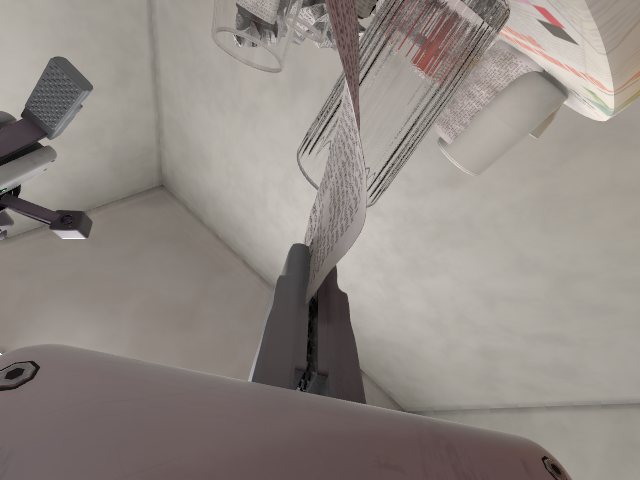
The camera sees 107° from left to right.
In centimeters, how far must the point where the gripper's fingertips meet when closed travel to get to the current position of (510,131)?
28.2

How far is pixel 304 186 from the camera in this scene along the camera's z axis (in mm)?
1568

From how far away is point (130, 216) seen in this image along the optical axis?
7.331ft

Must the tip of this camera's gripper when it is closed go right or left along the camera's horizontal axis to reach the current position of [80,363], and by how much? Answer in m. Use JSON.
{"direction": "left", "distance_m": 0.031}

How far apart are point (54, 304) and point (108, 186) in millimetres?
1030

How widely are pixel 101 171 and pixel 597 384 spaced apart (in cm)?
360.3

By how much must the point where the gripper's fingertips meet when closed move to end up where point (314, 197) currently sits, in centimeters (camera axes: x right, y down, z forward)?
(-3.0, -29.0, 142.5)

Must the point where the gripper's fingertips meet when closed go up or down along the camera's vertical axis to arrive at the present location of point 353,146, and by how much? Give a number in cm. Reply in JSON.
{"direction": "up", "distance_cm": 4.0}

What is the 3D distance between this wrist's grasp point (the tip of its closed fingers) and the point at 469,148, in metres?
0.266

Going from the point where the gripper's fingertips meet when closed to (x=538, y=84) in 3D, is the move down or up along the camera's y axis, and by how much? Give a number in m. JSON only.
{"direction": "up", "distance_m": 0.162}

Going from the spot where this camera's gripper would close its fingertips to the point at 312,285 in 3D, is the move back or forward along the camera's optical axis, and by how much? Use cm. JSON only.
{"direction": "back", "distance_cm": 6.3}

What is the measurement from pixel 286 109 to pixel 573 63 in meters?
1.415

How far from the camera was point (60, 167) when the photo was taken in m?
1.700

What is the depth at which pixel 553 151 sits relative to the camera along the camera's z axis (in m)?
0.873

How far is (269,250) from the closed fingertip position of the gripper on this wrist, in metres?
2.071

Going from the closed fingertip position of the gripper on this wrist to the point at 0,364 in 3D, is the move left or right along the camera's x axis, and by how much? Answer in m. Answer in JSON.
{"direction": "left", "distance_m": 0.039}

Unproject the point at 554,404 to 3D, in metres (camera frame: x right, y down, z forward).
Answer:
(1.425, 0.999, 1.427)

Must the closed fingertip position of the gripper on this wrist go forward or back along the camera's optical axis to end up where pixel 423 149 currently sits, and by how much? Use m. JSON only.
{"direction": "forward", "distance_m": 0.945}

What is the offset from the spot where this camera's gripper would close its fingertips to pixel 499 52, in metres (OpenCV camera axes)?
(0.199, -0.206, 0.106)

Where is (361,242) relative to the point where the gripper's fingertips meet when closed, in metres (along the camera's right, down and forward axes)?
(0.282, 0.012, 1.414)
